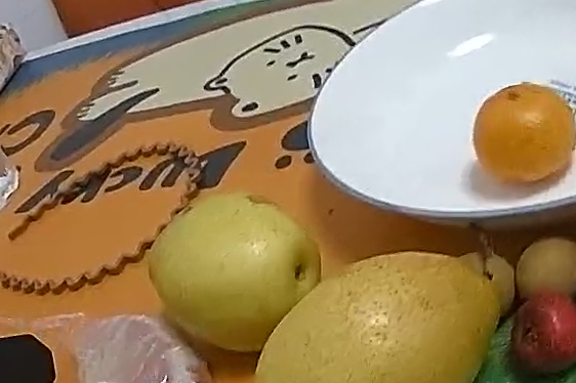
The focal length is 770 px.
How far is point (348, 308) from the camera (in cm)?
22.6
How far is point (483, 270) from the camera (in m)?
0.265
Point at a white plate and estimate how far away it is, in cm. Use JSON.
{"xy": [425, 138], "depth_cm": 36.3}
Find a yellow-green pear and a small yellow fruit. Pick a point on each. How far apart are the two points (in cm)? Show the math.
Yellow-green pear: pixel (233, 284), depth ~ 27.5 cm
Small yellow fruit: pixel (550, 266), depth ~ 25.7 cm
Offset in the image plane ~ 11.2 cm
Depth offset = 27.5 - 25.7 = 1.8 cm
Total distance = sqrt(offset in the image plane**2 + depth offset**2) = sqrt(11.2**2 + 1.8**2) = 11.3 cm
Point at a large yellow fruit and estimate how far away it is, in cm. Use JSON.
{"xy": [376, 358], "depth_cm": 21.7}
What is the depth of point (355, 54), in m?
0.389
